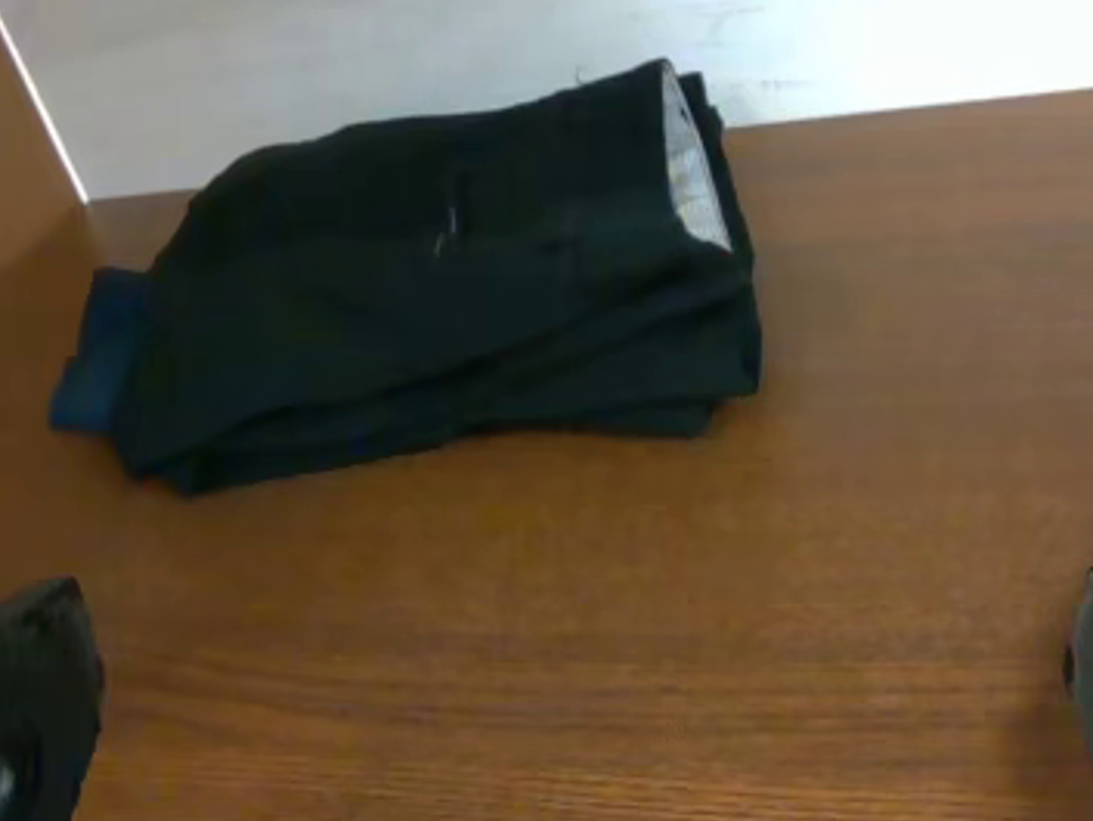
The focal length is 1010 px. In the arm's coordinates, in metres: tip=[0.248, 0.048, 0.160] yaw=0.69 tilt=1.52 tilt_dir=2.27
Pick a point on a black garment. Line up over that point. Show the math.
Black garment: pixel (435, 280)
Where the gripper would land: below the image
Error right in the image ≈ -0.085 m
Error up in the image ≈ 0.282 m
Image right, in the arm's axes = (cos(yaw), sin(yaw)) = (cos(0.69), sin(0.69)) = (0.771, 0.637)
Image up, in the arm's axes = (-sin(yaw), cos(yaw)) = (-0.637, 0.771)
Move = error right × image right + error up × image up = -0.085 × (0.771, 0.637) + 0.282 × (-0.637, 0.771) = (-0.245, 0.163) m
Goal = tip + move = (0.248, 0.048) + (-0.245, 0.163) = (0.003, 0.211) m
Distance to move = √((-0.245)² + 0.163²) = 0.294 m
Lined up to begin with (within 0.02 m)? 0.294 ≥ 0.02, so no
